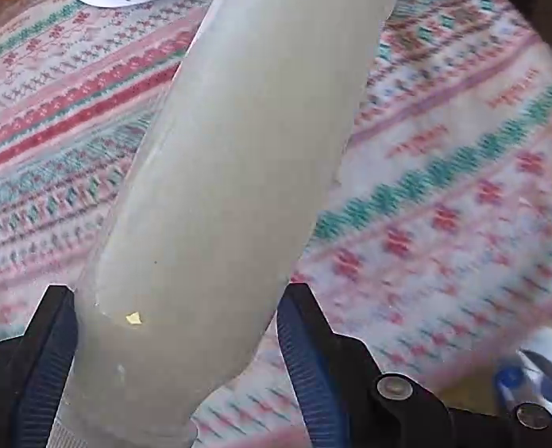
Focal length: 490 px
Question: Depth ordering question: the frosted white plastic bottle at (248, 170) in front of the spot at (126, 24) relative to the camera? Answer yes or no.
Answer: Yes

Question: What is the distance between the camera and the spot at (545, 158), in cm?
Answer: 23.4 centimetres

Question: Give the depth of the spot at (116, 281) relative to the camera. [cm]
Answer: 10.1 centimetres

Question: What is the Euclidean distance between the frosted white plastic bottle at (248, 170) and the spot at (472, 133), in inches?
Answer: 8.0 inches

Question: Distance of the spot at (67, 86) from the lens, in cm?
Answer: 36.5 centimetres

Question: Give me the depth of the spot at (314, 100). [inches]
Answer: 4.2 inches

